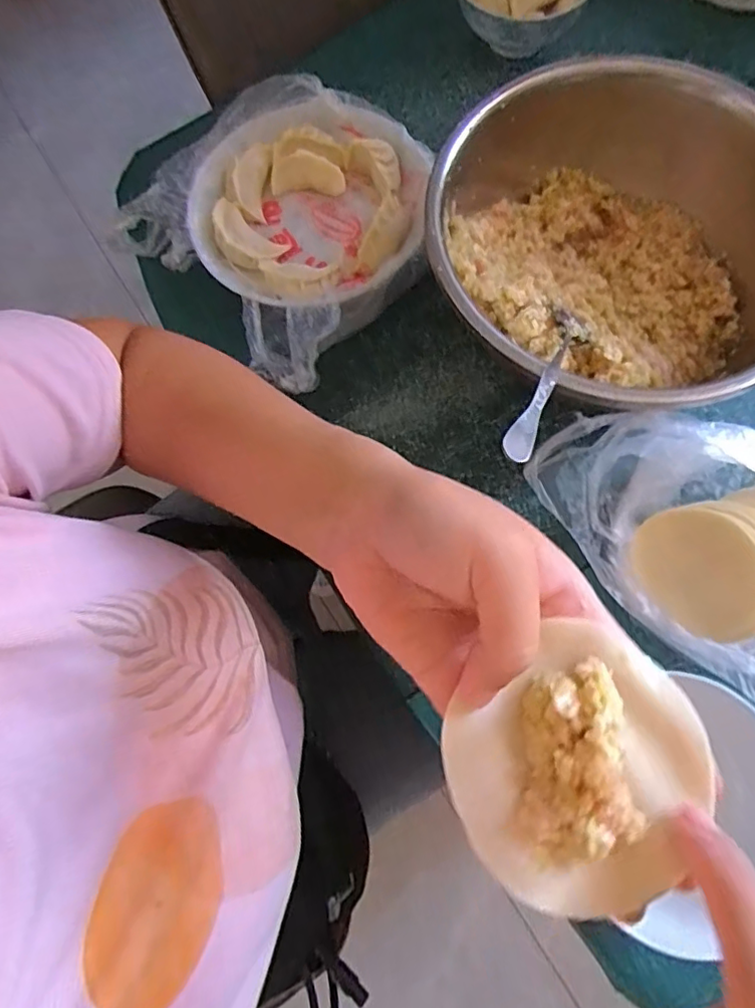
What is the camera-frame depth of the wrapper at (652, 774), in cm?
17.7
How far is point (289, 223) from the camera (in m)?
0.439
